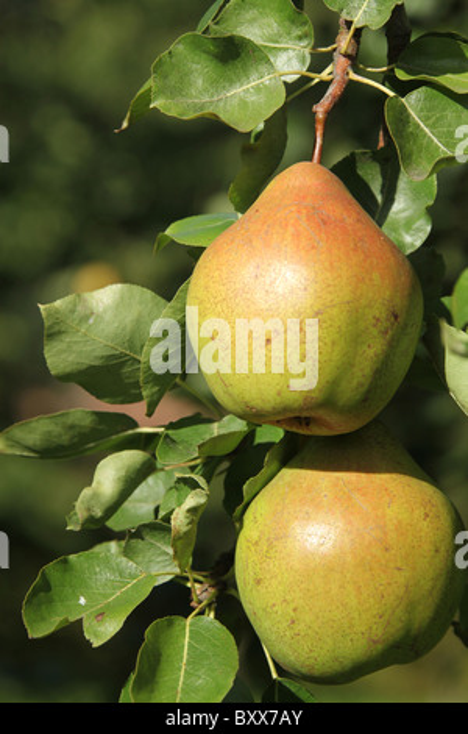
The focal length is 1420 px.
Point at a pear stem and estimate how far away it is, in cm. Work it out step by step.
Pixel: (337, 81)
Opposite edges: (312, 161), (353, 25)
Apparent span = sqrt((353 - 312)**2 + (161 - 25)**2) = 142 px
True span ~ 5.1 cm
Distance from the camera = focal length * true span / apparent span = 1420 * 5.1 / 142 = 51.0 cm
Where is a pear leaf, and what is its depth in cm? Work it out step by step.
Pixel: (164, 350)
Opposite edges: (147, 414), (187, 280)
Apparent span = sqrt((187 - 147)**2 + (414 - 280)**2) = 140 px
True span ~ 5.2 cm
Distance from the camera = focal length * true span / apparent span = 1420 * 5.2 / 140 = 52.7 cm
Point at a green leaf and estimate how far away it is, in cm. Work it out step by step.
Pixel: (217, 81)
Opposite edges: (153, 71), (284, 91)
Apparent span = sqrt((284 - 153)**2 + (91 - 71)**2) = 133 px
True span ~ 4.7 cm
Distance from the camera = focal length * true span / apparent span = 1420 * 4.7 / 133 = 50.2 cm
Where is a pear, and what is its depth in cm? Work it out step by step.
Pixel: (303, 309)
Opposite edges: (300, 163), (309, 431)
Apparent span = sqrt((309 - 300)**2 + (431 - 163)**2) = 268 px
True span ~ 8.7 cm
Distance from the camera = focal length * true span / apparent span = 1420 * 8.7 / 268 = 46.1 cm
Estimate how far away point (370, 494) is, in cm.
48.7
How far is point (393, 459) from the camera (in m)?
0.504
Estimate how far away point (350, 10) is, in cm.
50.9
